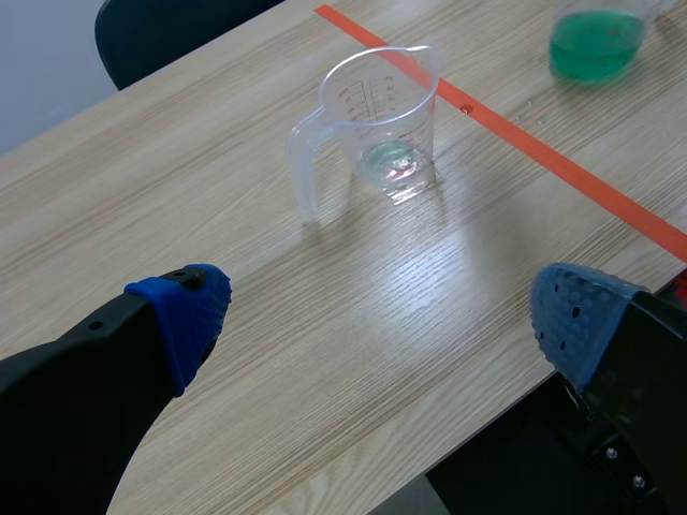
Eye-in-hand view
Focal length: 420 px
Compute the depth of pixel 346,323 in camera coordinates. Answer in cm.
Answer:
31.6
Tell me which of pixel 283,30 and pixel 14,278 sits nearer to the lens.
Answer:
pixel 14,278
the depth at pixel 413,152? Answer in cm.
Answer:
33.8
How far away from the viewer does pixel 144,293 sit? Answer in cm.
Answer:
8.6
Give me the range from the camera to pixel 320,429. Answer in cm.
Answer:
27.9
